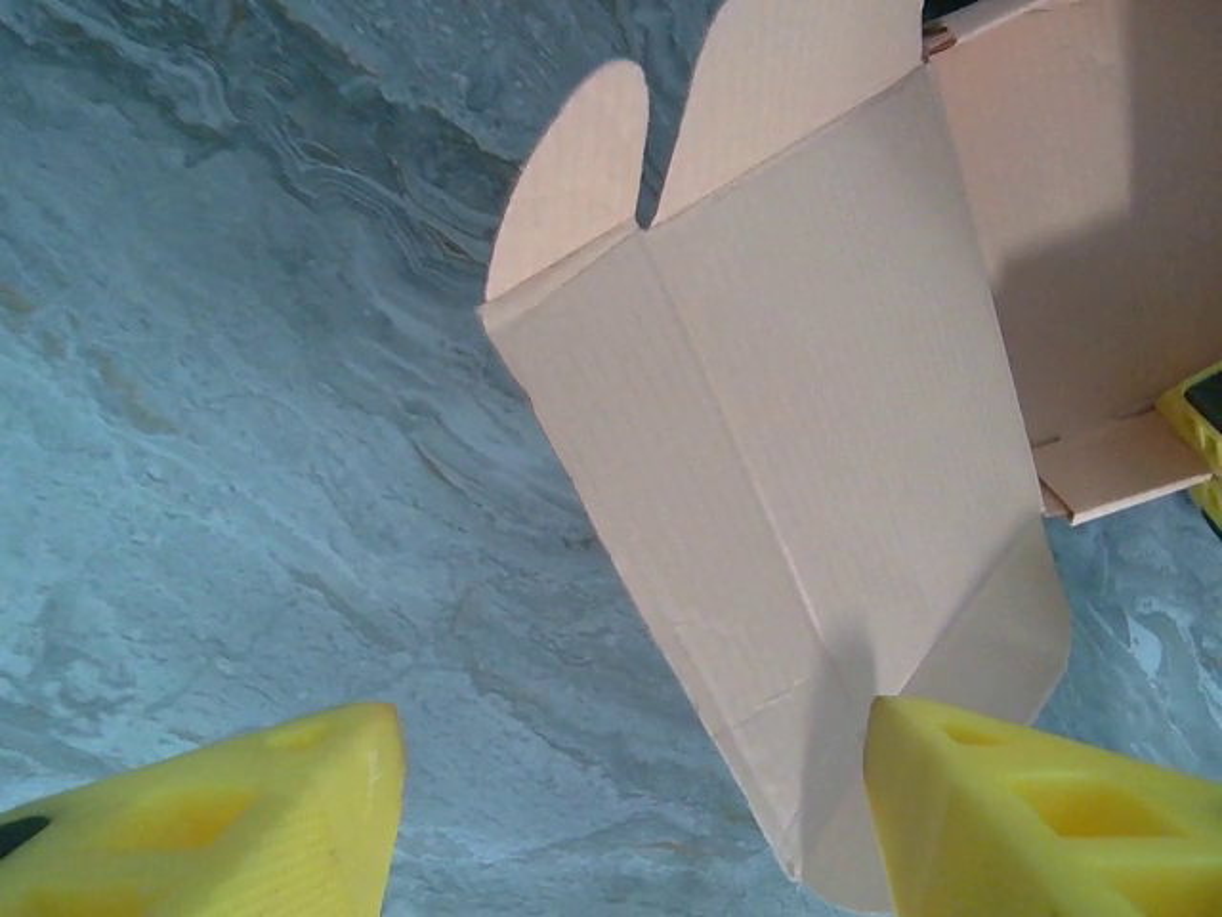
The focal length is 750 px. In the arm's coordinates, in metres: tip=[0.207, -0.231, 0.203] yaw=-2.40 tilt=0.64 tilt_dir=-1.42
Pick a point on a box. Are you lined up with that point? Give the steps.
Box: pixel (919, 281)
Spot straight below the gripper: (428, 596)
Offset right in the picture ≈ 0.103 m
Offset up in the picture ≈ 0.086 m
Picture right, in the arm's axes = (cos(yaw), sin(yaw)) = (cos(-2.40), sin(-2.40)) = (-0.737, -0.675)
Picture up, in the arm's axes = (-sin(yaw), cos(yaw)) = (0.675, -0.737)
Move = offset right × picture right + offset up × picture up = 0.103 × (-0.737, -0.675) + 0.086 × (0.675, -0.737) = (-0.018, -0.133) m
New position = tip + move = (0.207, -0.231) + (-0.018, -0.133) = (0.189, -0.364) m
Length of the move = √((-0.018)² + (-0.133)²) = 0.134 m
Lined up (within 0.02 m)? 0.134 ≥ 0.02, so no
